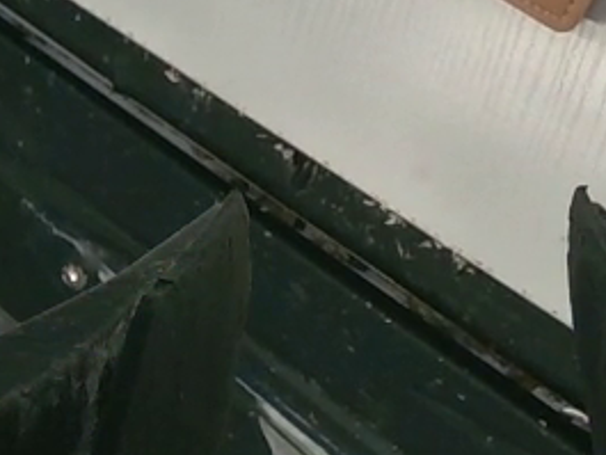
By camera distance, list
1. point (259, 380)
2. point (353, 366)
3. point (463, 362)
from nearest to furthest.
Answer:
point (463, 362) < point (353, 366) < point (259, 380)

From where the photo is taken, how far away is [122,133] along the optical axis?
0.370 meters

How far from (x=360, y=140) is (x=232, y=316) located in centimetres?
15.4

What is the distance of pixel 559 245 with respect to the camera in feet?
0.814

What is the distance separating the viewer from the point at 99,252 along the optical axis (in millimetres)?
395

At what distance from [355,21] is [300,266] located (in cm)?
9.1

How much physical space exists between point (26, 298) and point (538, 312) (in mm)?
261

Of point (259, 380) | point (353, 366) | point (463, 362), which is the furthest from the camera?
point (259, 380)

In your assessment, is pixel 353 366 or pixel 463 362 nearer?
pixel 463 362

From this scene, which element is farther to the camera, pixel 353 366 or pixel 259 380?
pixel 259 380

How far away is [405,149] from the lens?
0.276 m

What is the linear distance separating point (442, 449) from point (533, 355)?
1.99 inches

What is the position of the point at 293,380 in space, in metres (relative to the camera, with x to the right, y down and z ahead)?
(-0.002, 0.054, 0.337)

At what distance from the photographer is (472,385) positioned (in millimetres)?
284

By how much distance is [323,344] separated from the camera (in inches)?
12.69

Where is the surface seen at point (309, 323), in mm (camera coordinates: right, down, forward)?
(3, 33, 324)

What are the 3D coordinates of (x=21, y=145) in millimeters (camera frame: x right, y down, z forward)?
(-122, -37, 416)

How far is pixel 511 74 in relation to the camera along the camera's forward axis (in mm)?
244

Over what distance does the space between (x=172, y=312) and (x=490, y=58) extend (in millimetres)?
162

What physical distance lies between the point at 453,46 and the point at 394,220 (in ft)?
0.205

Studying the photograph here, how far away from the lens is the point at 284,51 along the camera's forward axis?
0.299m

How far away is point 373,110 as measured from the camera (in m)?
0.280
